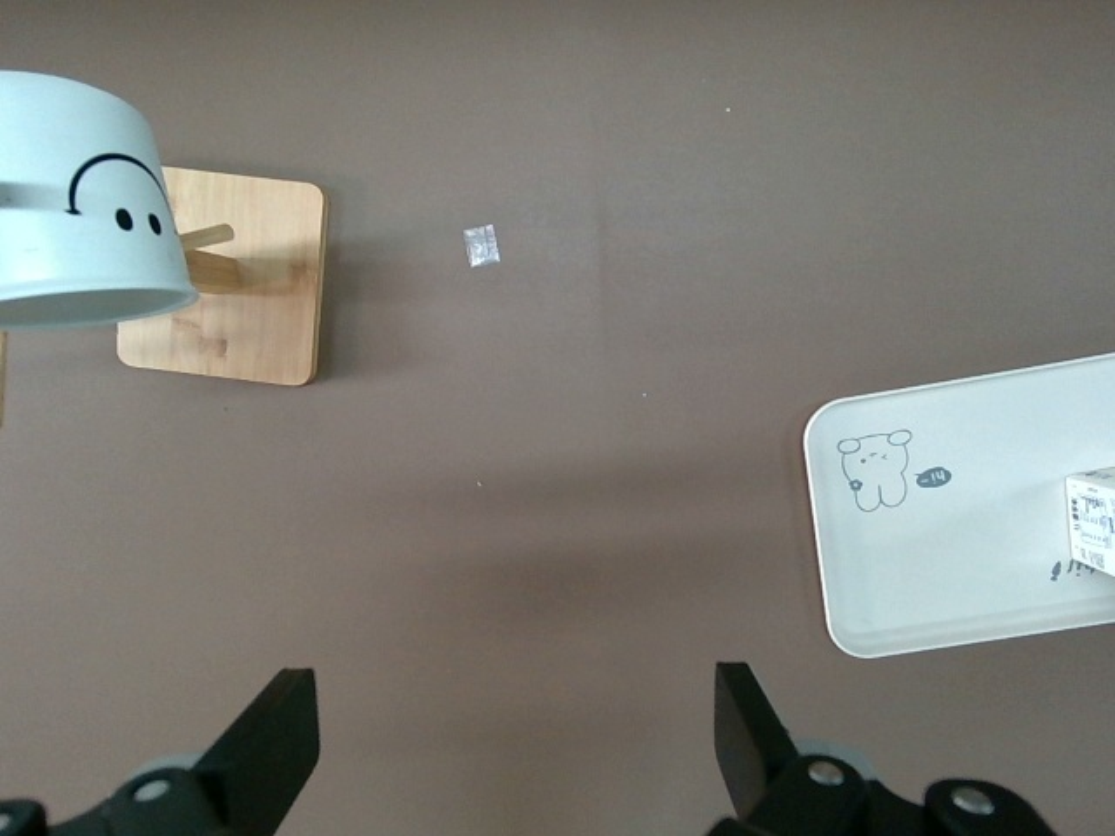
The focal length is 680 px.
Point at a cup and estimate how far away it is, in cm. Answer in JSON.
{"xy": [77, 209], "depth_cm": 26.3}
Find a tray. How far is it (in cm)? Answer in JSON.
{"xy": [941, 542], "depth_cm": 54.6}
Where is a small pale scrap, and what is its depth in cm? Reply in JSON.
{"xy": [483, 246], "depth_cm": 53.1}
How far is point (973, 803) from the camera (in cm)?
9.4
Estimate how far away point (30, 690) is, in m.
0.588
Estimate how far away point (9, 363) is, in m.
0.555
